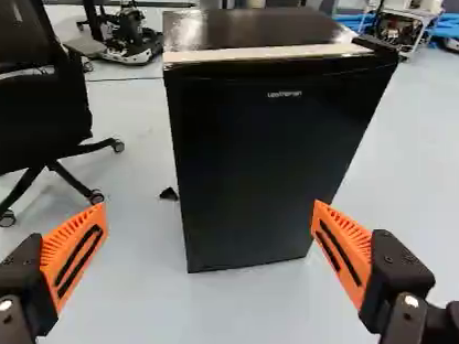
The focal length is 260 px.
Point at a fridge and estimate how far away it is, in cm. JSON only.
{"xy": [277, 146], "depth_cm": 60.3}
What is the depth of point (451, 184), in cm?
128.4
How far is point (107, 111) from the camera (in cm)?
182.5
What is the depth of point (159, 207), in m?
1.20
